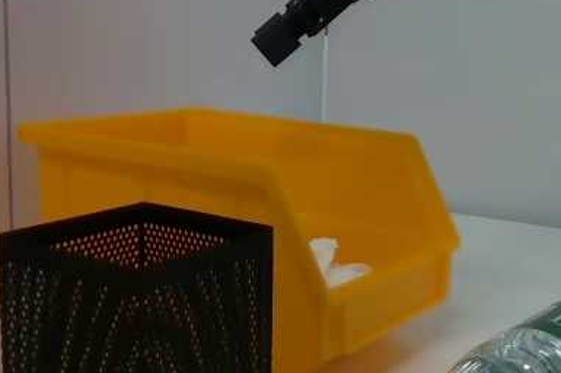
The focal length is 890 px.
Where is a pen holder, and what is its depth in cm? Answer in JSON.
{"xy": [137, 370], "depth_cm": 29.4}
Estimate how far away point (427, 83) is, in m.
0.866
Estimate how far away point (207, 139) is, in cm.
59.4
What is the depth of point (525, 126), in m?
0.836
